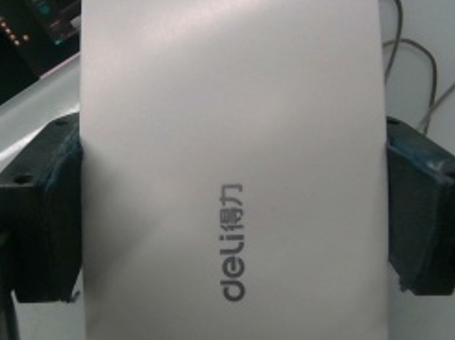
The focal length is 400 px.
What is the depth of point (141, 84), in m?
0.094
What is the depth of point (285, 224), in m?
0.092
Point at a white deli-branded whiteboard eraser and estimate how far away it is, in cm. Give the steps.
Location: (232, 111)
Opposite edges: (84, 164), (385, 164)
Apparent span = 385 - 84 = 301 px
True span ≈ 7.1 cm
Distance from the camera = focal length * true span / apparent span = 400 * 7.1 / 301 = 9.4 cm
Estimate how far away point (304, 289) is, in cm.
9.2
